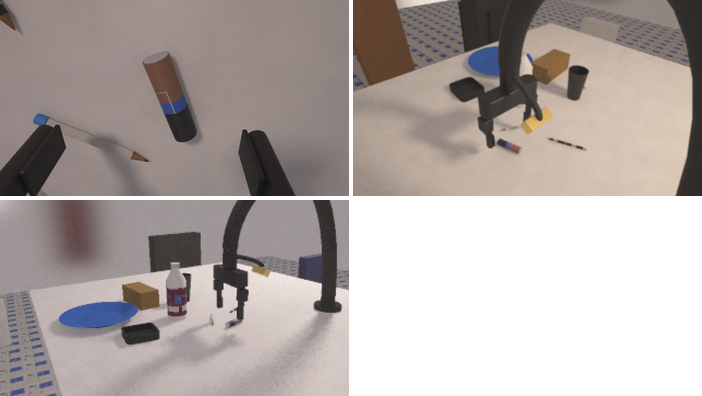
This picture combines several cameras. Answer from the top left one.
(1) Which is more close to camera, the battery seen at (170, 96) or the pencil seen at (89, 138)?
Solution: The battery.
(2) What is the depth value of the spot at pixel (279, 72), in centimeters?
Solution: Roughly 16.4 cm.
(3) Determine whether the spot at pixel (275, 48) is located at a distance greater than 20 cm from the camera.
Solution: No.
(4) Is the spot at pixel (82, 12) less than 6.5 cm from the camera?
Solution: No.
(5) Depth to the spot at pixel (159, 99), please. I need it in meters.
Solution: Roughly 0.161 m.
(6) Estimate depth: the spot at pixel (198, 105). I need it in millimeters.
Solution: Roughly 180 mm.
